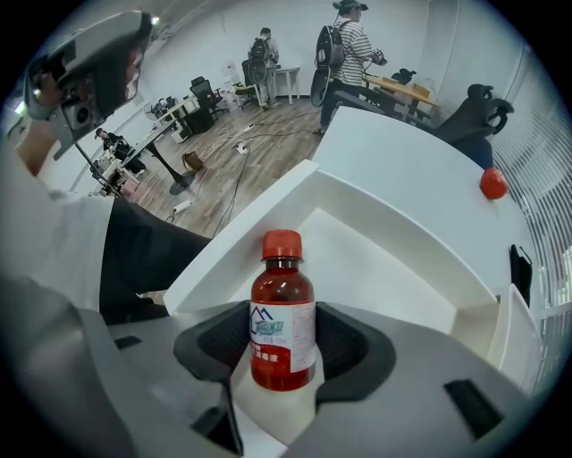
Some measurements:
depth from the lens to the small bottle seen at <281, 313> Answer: 3.3 in
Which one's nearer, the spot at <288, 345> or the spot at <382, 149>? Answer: the spot at <288, 345>
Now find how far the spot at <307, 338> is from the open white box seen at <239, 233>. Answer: 3.6 in
